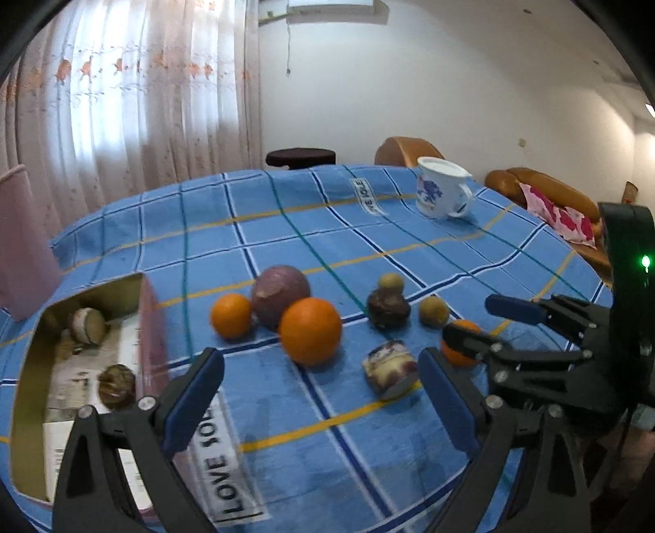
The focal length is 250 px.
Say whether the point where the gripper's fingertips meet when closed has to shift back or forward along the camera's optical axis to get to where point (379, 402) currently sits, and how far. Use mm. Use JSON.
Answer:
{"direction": "forward", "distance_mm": 21}

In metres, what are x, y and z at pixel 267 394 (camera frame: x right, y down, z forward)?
(-0.036, 0.077, 0.155)

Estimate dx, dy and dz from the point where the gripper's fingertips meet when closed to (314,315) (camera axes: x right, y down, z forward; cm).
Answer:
(-0.4, -1.2, 3.0)

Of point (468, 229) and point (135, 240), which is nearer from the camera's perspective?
point (135, 240)

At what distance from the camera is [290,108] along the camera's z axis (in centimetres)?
205.0

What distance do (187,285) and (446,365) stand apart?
0.825 feet

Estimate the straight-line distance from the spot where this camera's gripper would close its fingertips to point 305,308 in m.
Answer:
0.037

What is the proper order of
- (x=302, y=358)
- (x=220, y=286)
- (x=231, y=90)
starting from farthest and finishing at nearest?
(x=231, y=90), (x=220, y=286), (x=302, y=358)

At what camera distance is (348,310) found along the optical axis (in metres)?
0.224

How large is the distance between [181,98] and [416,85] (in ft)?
6.701

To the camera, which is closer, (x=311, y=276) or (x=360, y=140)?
(x=311, y=276)

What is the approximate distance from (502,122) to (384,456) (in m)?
3.073

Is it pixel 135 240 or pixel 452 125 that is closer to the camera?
pixel 135 240

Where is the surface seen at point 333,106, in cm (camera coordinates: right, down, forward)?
(12.3, -168.4, 200.7)

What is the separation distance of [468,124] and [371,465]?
2852 mm

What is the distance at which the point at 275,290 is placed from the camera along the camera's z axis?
0.588 feet

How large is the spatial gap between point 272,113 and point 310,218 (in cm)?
236.7

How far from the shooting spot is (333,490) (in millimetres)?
102

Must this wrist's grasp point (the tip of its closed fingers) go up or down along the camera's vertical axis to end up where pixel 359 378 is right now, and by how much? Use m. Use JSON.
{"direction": "down", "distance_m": 0.035}

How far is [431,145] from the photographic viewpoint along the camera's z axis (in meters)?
1.294

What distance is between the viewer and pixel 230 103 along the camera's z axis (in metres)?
1.562

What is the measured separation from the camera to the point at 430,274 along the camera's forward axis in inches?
10.45

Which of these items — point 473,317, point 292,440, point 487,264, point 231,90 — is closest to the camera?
point 292,440

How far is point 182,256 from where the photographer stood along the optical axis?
0.950ft

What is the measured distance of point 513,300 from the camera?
0.518 ft

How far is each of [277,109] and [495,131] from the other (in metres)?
2.308

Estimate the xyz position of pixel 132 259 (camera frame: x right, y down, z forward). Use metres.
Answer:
(-0.271, -0.031, 0.287)
